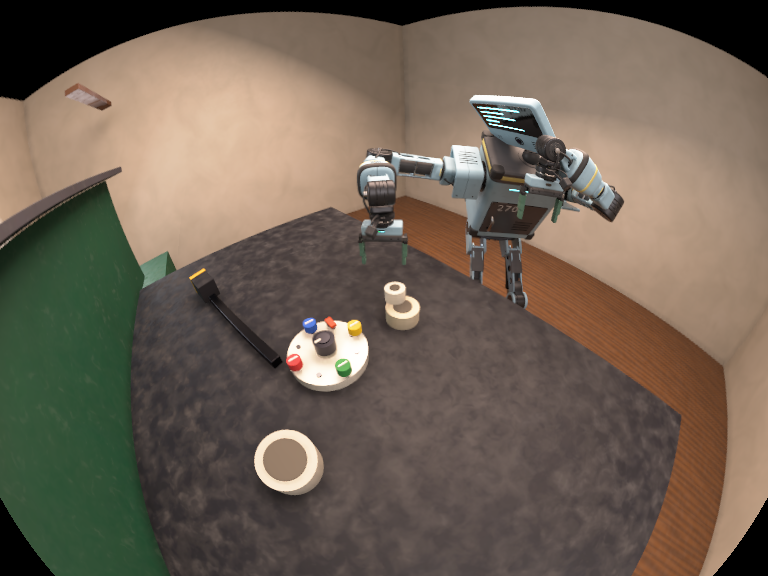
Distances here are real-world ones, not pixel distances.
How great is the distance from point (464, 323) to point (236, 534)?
0.78m

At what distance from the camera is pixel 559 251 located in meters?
2.34

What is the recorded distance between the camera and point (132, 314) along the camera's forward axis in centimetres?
75.7

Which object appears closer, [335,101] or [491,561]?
[491,561]

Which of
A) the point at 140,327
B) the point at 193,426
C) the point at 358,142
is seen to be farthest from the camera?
the point at 358,142

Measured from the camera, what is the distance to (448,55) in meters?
2.13

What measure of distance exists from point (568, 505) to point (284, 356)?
0.77m

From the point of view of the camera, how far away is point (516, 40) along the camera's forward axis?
150.7 cm

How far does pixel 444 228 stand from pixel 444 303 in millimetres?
2268

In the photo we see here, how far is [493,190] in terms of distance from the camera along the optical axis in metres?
0.88

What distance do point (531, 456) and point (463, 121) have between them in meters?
3.15

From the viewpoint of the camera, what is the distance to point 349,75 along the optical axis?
2332 millimetres

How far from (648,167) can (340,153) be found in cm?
322.3

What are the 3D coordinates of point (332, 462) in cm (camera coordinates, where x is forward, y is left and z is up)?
(44.2, 10.3, -35.0)

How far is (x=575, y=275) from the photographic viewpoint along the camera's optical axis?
2129mm

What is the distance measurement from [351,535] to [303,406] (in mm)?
308

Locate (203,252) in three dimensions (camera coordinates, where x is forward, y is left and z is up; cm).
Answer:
(231.5, 190.4, 37.4)

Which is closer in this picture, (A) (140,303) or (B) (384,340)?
(B) (384,340)

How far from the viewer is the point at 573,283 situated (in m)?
2.03

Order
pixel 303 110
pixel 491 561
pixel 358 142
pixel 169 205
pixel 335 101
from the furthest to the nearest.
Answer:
pixel 358 142 > pixel 335 101 > pixel 303 110 > pixel 169 205 > pixel 491 561

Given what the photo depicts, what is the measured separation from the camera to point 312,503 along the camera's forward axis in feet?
1.21

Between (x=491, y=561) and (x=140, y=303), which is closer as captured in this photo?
(x=491, y=561)

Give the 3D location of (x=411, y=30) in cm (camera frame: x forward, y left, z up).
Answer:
(221.2, -35.2, 329.4)
